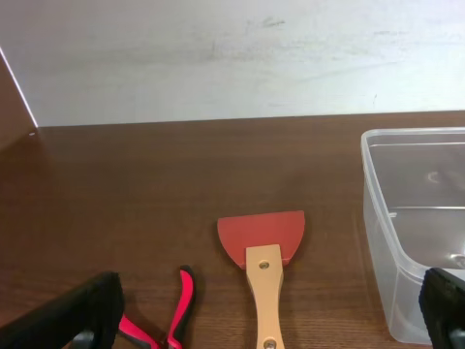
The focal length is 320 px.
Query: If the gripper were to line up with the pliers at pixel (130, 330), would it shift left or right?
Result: left
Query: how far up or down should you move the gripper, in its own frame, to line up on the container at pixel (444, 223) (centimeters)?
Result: down 12.7
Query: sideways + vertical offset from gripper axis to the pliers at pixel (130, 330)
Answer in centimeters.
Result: left 11.6, down 15.2
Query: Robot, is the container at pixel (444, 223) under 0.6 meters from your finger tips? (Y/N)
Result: Y.
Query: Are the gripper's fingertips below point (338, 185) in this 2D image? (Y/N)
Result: Y.
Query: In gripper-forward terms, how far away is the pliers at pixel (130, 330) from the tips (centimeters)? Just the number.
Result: 10.1
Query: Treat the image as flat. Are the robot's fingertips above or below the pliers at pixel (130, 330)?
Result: Above.
